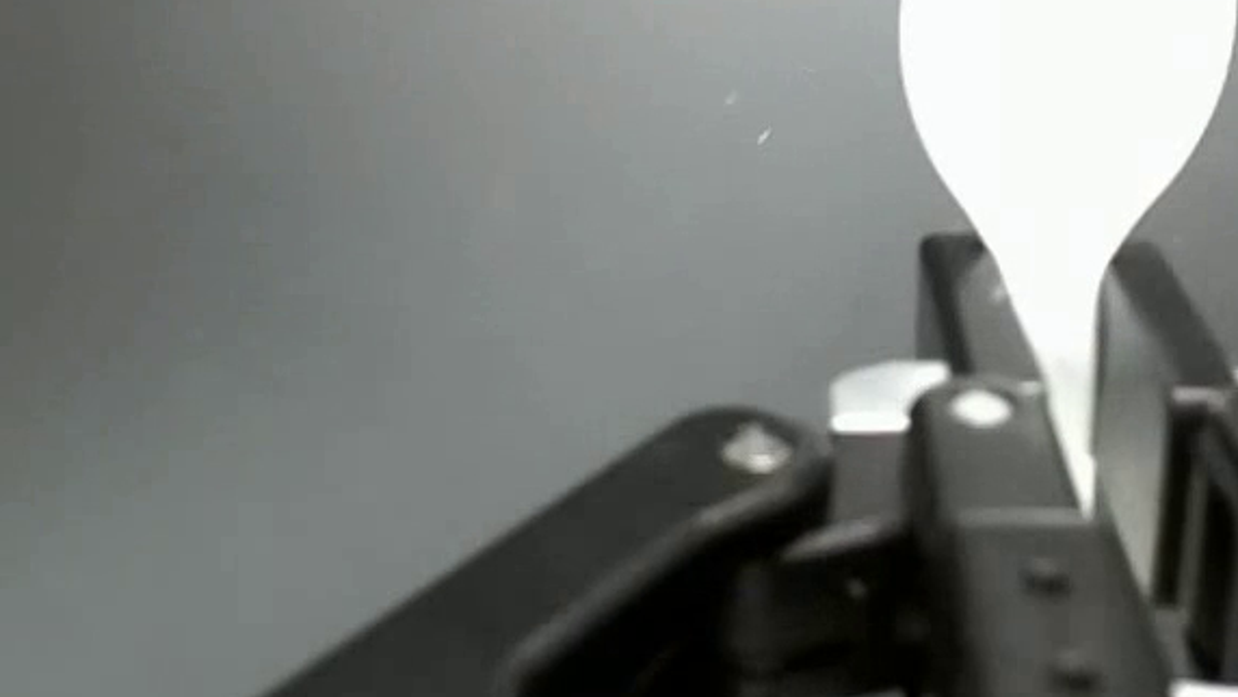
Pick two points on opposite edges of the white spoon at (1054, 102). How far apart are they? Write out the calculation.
Physical size ≈ 3.2 cm
Endpoints: (902, 53), (1194, 147)
Size in pixels = √((1194 - 902)² + (147 - 53)²) = 307 px
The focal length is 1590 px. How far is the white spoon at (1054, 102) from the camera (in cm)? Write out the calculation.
Distance = focal length · physical size / size in pixels = 1590 · 3.2 / 307 = 16.6 cm
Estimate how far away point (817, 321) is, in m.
0.401
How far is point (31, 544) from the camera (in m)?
0.376
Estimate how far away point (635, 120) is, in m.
0.413
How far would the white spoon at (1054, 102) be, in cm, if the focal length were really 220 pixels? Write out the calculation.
Distance = focal length · physical size / size in pixels = 220 · 3.2 / 307 = 2.3 cm
